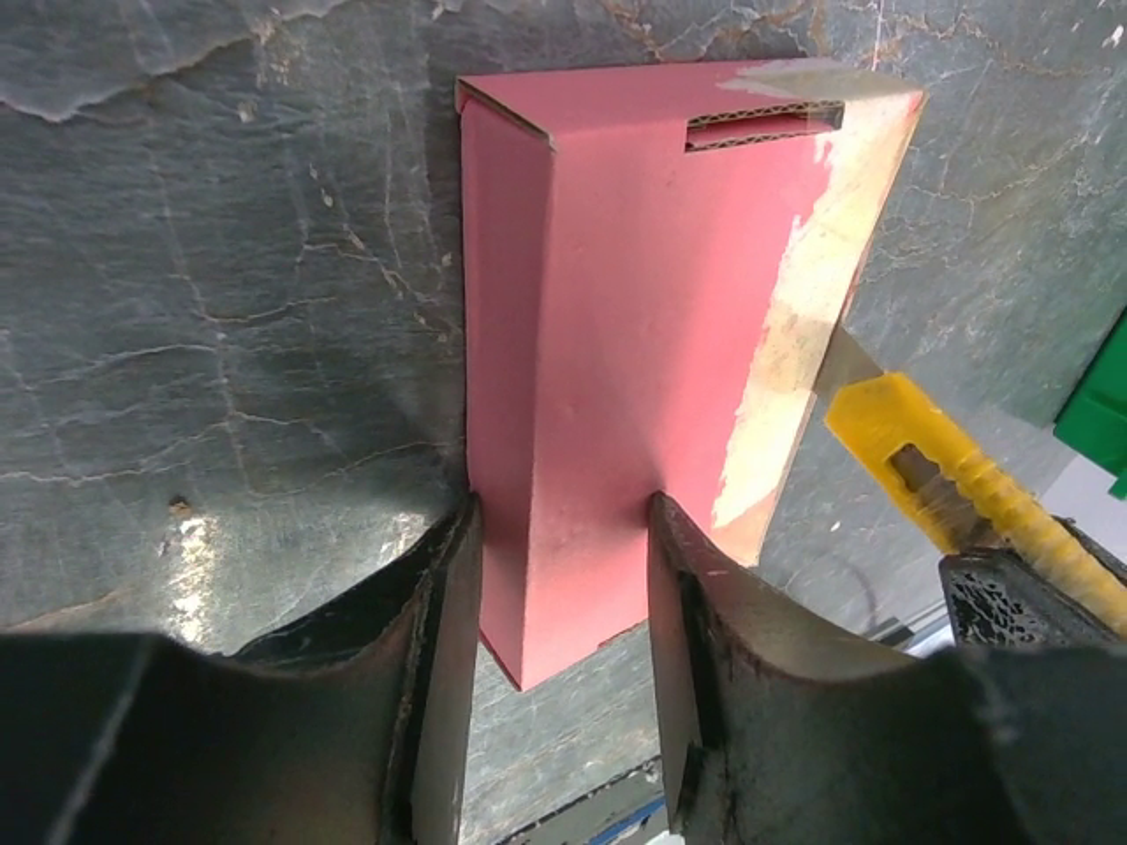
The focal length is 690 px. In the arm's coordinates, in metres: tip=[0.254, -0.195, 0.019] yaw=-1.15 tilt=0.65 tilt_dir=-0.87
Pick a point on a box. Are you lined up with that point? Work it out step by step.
Box: pixel (671, 219)
Spot straight below the gripper: (563, 514)
Offset right in the image ≈ 0.012 m
Offset up in the image ≈ 0.069 m
Image right, in the arm's axes = (cos(yaw), sin(yaw)) = (cos(-1.15), sin(-1.15)) = (0.408, -0.913)
Image up, in the arm's axes = (-sin(yaw), cos(yaw)) = (0.913, 0.408)
Move = offset right × image right + offset up × image up = 0.012 × (0.408, -0.913) + 0.069 × (0.913, 0.408) = (0.068, 0.017) m
New position = tip + move = (0.254, -0.195) + (0.068, 0.017) = (0.322, -0.178) m
Length of the move = √(0.068² + 0.017²) = 0.070 m
Lined up (within 0.02 m)? 0.070 ≥ 0.02, so no
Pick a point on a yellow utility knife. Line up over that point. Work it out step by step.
Yellow utility knife: pixel (934, 470)
Spot straight below the gripper: (563, 514)
Offset right in the image ≈ 0.060 m
Offset up in the image ≈ 0.015 m
Image right, in the arm's axes = (cos(yaw), sin(yaw)) = (cos(-1.15), sin(-1.15)) = (0.408, -0.913)
Image up, in the arm's axes = (-sin(yaw), cos(yaw)) = (0.913, 0.408)
Move = offset right × image right + offset up × image up = 0.060 × (0.408, -0.913) + 0.015 × (0.913, 0.408) = (0.038, -0.049) m
New position = tip + move = (0.254, -0.195) + (0.038, -0.049) = (0.292, -0.244) m
Length of the move = √(0.038² + (-0.049)²) = 0.062 m
Lined up before moving (within 0.02 m)? 0.062 ≥ 0.02, so no
